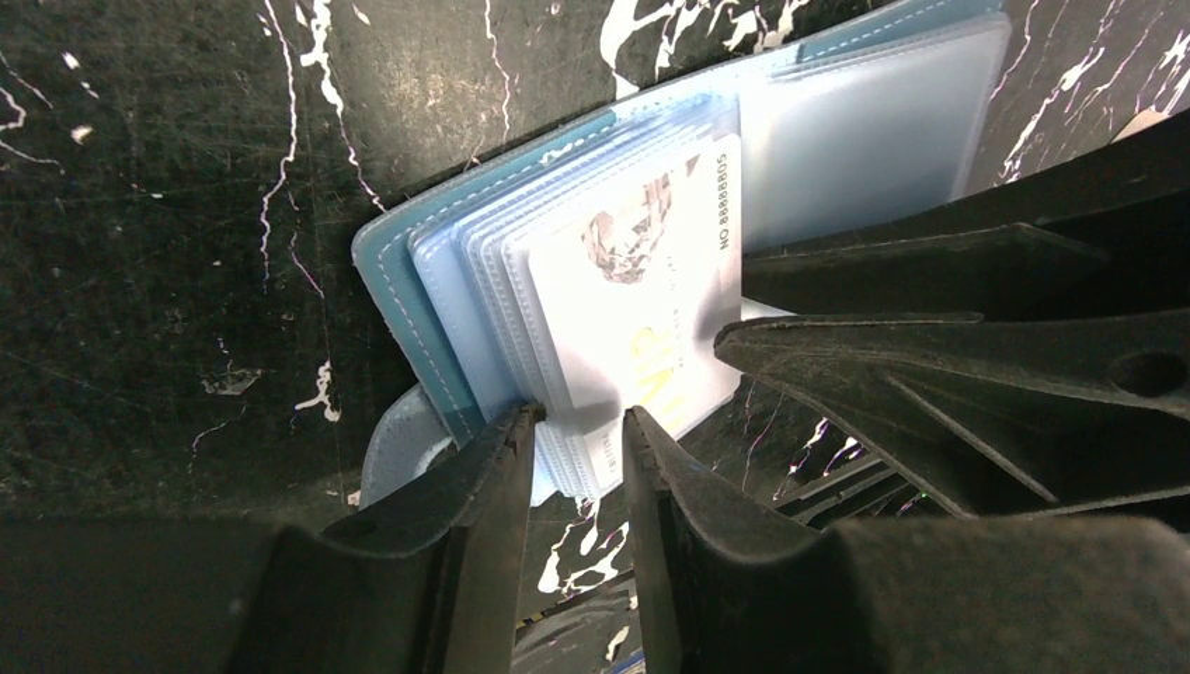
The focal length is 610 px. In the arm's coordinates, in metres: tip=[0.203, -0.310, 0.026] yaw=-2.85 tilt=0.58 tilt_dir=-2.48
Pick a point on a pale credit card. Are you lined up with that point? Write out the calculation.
Pale credit card: at (633, 270)
Where the gripper would land: (574, 414)
Error right in the image ≈ 0.016 m
Error up in the image ≈ 0.036 m
Image right, in the arm's axes = (cos(yaw), sin(yaw)) = (cos(-2.85), sin(-2.85)) = (-0.958, -0.287)
Image up, in the arm's axes = (-sin(yaw), cos(yaw)) = (0.287, -0.958)
Move = error right × image right + error up × image up = 0.016 × (-0.958, -0.287) + 0.036 × (0.287, -0.958) = (-0.005, -0.039) m
New position = tip + move = (0.203, -0.310) + (-0.005, -0.039) = (0.198, -0.349) m
Length of the move = √((-0.005)² + (-0.039)²) = 0.039 m
Lined up (within 0.02 m)? 0.039 ≥ 0.02, so no
